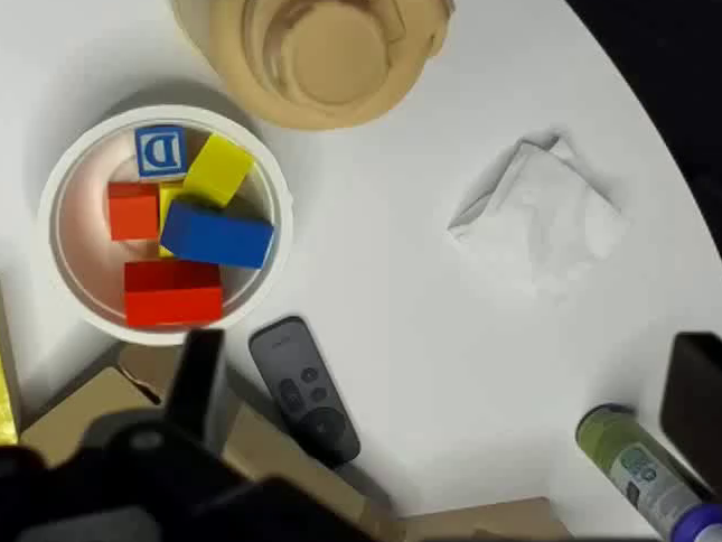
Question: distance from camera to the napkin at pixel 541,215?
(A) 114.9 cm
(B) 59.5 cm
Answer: (B) 59.5 cm

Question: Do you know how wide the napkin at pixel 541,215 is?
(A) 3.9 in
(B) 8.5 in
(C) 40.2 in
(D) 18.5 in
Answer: (A) 3.9 in

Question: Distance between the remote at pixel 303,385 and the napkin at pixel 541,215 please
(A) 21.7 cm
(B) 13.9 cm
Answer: (A) 21.7 cm

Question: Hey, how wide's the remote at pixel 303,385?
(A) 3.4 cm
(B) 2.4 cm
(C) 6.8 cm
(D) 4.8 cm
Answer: (D) 4.8 cm

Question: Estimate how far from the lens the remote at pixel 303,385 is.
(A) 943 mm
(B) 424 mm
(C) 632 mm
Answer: (C) 632 mm

